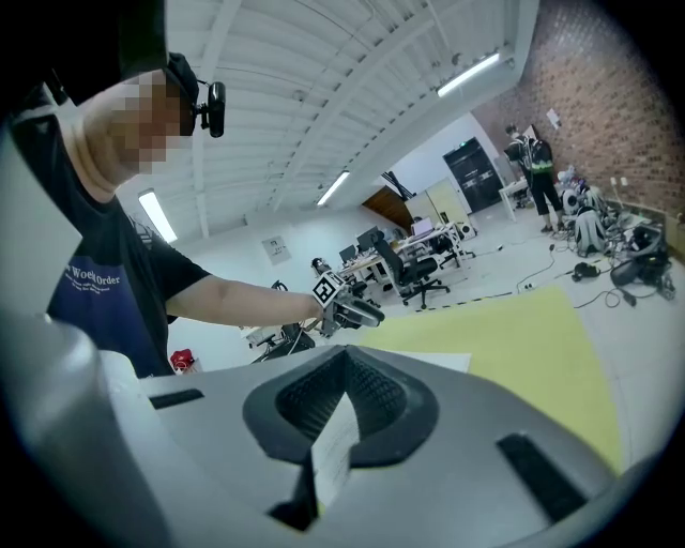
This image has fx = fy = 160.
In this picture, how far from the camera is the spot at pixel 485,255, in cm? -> 213.3 centimeters
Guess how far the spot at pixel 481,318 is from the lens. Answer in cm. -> 32.0 centimeters
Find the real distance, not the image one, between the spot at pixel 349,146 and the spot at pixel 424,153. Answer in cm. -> 564.3 centimeters
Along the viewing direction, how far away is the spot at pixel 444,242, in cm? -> 255.4 centimeters
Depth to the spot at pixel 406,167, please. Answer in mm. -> 6430 millimeters
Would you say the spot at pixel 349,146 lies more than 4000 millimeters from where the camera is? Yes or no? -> no
